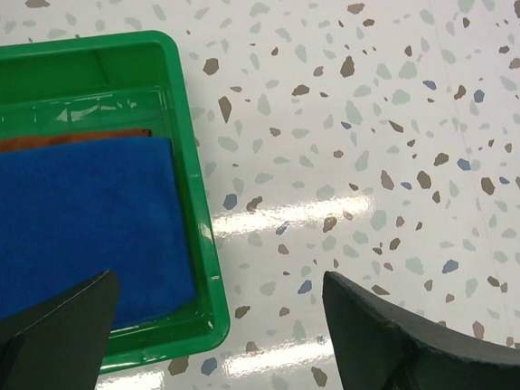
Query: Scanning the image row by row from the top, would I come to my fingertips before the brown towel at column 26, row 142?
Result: no
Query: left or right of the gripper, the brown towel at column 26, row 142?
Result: left
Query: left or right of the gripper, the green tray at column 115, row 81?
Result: left
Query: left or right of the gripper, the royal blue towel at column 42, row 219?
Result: left
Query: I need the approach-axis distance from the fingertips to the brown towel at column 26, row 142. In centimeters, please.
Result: 16.1 cm
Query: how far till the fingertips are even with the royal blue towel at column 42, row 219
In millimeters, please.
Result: 100 mm
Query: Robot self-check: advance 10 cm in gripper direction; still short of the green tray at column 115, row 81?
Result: yes
